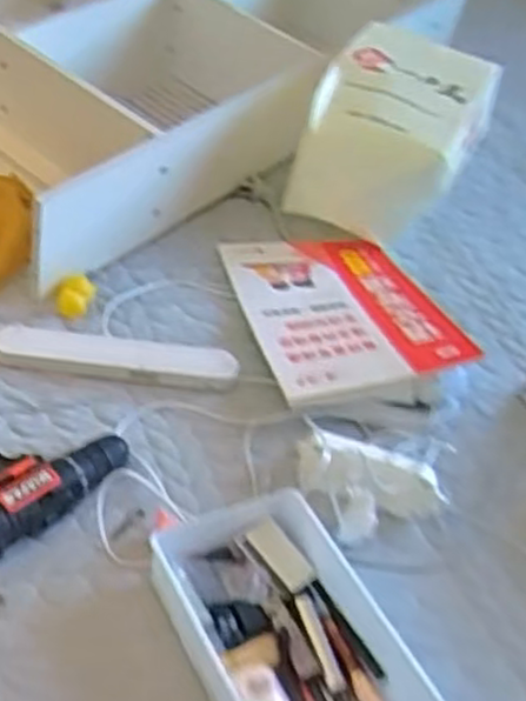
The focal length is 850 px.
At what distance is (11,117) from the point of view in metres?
1.097

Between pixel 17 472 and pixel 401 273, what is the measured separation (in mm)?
538

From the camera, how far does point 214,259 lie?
1041mm

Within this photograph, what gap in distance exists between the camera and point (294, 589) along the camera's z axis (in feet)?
2.383

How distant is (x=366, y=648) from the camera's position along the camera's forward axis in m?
0.696

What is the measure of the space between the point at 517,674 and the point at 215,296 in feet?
1.644

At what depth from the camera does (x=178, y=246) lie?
1057 mm

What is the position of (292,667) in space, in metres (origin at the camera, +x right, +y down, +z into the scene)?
(0.022, 0.249, 0.675)

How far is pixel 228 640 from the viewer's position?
686 mm

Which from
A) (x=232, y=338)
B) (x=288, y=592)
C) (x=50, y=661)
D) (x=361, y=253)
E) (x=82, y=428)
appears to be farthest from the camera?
(x=361, y=253)

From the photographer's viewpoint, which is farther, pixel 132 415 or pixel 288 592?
pixel 132 415

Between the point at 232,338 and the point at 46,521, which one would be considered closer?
the point at 46,521

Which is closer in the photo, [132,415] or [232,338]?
[132,415]

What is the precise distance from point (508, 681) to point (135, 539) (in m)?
0.330

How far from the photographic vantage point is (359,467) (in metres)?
0.797

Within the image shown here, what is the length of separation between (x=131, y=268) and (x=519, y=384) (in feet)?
1.520

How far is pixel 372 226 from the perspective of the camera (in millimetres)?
1080

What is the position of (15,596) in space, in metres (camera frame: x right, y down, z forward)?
(-0.204, 0.204, 0.683)

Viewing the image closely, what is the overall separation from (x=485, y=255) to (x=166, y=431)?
1.747 feet

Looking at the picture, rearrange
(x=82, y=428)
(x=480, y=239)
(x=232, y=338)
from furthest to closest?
(x=480, y=239), (x=232, y=338), (x=82, y=428)

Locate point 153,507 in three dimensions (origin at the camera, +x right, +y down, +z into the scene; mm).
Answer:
(-99, 143, 765)

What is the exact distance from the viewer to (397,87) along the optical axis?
3.558 ft

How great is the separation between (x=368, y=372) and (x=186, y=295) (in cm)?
24.0
